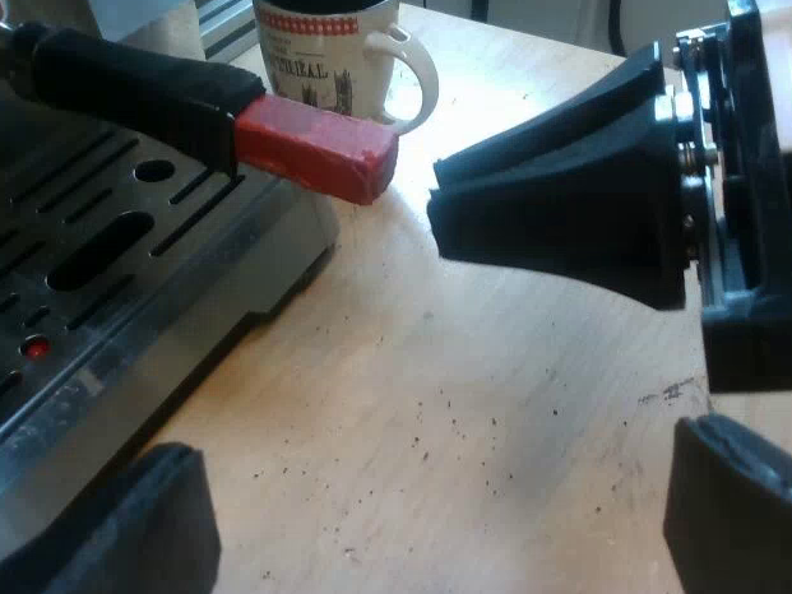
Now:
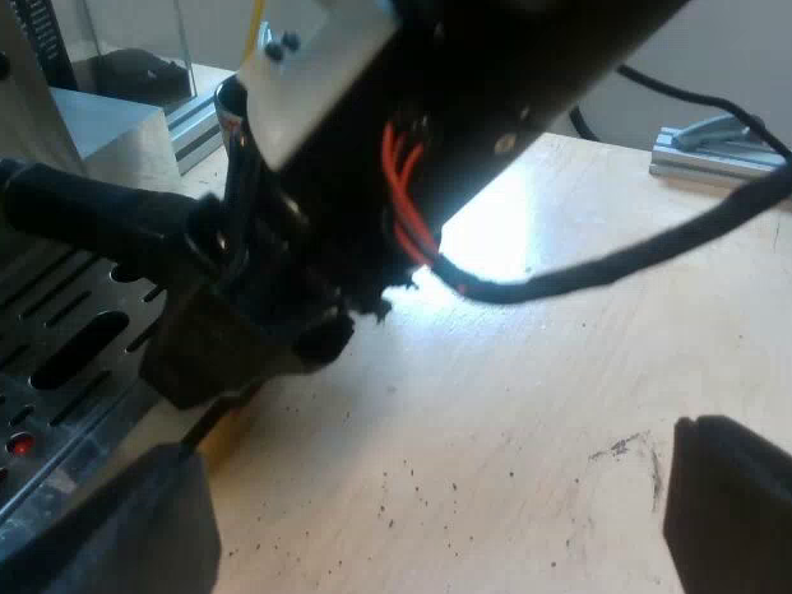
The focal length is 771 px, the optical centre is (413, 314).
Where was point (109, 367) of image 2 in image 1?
[132, 271]
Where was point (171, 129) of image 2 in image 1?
[200, 23]
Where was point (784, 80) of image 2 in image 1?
out of view
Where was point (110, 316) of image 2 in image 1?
[133, 217]
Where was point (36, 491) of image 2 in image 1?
[51, 398]
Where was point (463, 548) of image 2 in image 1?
[502, 486]
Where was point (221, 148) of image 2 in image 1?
[255, 47]
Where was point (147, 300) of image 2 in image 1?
[173, 202]
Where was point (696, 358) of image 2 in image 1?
hidden
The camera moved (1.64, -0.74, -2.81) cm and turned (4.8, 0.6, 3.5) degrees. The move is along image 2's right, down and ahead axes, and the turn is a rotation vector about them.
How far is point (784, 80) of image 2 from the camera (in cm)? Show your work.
In image 1: out of view, so can't triangulate
Depth by eye ≈ 98.5 cm
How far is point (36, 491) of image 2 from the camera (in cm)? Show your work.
In image 1: (51, 398)
Lens distortion: small
Corrected for the turn = (51, 398) rotated by (-4.8, -0.6, -3.5) degrees = (44, 487)
Parallax in x = 44 − 36 = 8 px, too small to triangulate
Depth by eye ≈ 30.6 cm
